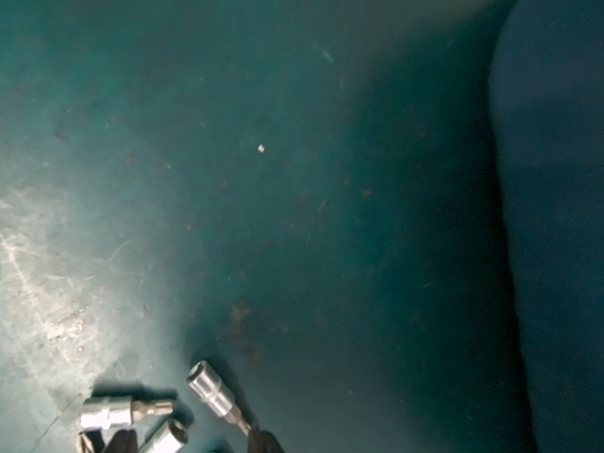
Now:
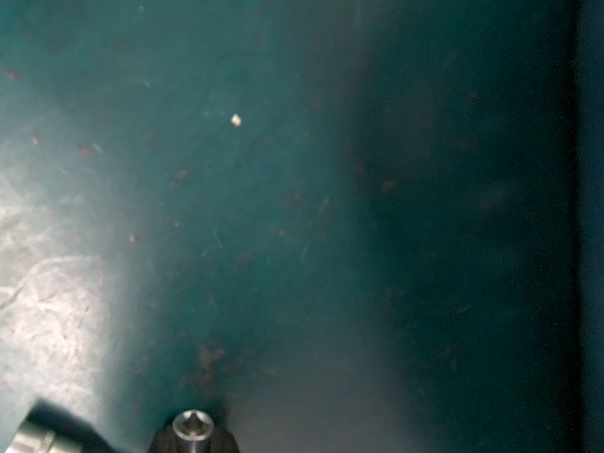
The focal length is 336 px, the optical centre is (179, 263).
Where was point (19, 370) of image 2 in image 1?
[104, 319]
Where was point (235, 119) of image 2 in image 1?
[260, 148]
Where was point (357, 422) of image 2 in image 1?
[350, 370]
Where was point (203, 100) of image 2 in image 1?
[239, 136]
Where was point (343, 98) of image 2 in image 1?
[333, 135]
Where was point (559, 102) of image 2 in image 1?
[485, 138]
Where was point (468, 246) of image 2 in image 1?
[427, 238]
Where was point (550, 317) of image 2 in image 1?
[494, 293]
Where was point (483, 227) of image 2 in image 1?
[437, 224]
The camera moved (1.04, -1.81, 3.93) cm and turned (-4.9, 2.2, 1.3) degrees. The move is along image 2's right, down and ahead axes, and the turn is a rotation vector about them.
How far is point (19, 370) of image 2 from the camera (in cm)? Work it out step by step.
Same point in image 1: (104, 319)
Lens distortion: small, but non-square pixels can throw off triangulation
Depth by eye ≈ 9.4 cm
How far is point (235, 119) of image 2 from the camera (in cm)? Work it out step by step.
Same point in image 1: (260, 148)
Lens distortion: small, but non-square pixels can throw off triangulation
Depth by eye ≈ 8.4 cm
